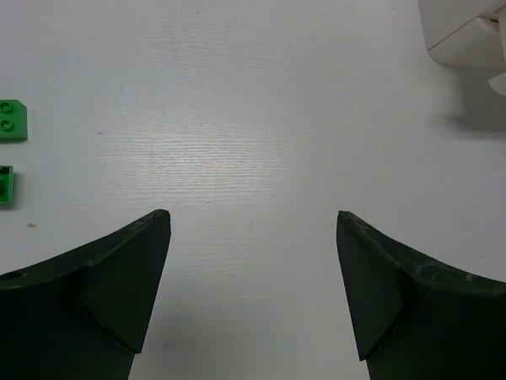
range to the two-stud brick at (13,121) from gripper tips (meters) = 0.263
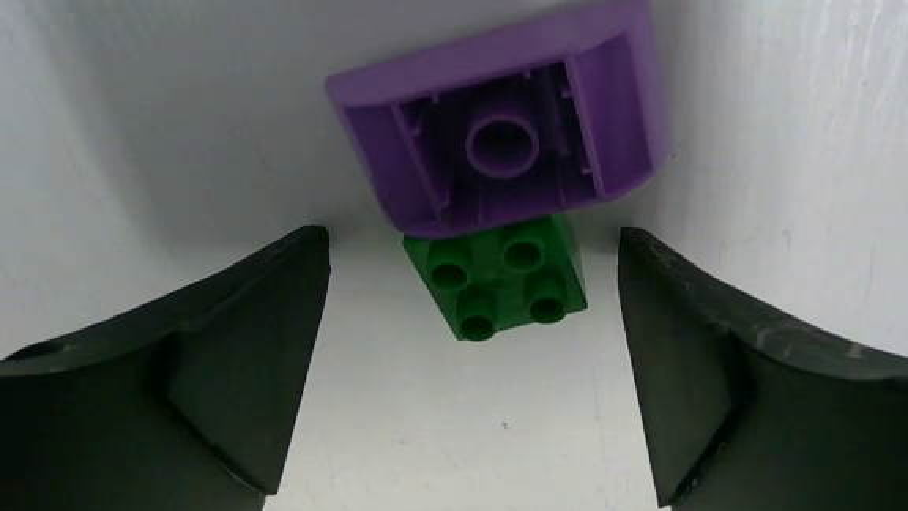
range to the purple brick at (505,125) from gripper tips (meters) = 0.041
